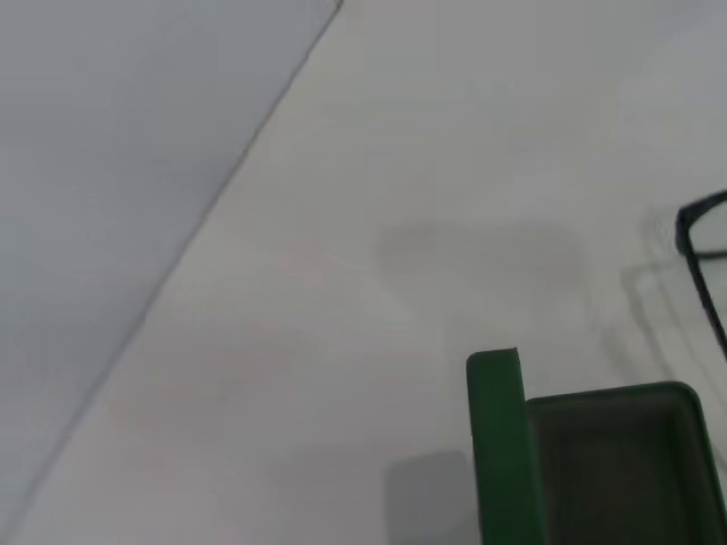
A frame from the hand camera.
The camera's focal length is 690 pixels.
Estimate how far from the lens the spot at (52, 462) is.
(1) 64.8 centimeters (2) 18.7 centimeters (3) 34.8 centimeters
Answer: 3
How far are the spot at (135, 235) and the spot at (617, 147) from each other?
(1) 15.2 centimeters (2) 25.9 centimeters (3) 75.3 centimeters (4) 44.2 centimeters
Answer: 2
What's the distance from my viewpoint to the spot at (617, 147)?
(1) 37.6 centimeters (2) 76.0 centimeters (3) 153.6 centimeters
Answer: 1
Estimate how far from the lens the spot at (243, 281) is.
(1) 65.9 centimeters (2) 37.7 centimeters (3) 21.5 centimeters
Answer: 2
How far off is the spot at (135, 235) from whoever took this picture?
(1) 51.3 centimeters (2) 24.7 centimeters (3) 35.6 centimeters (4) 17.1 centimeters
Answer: 3
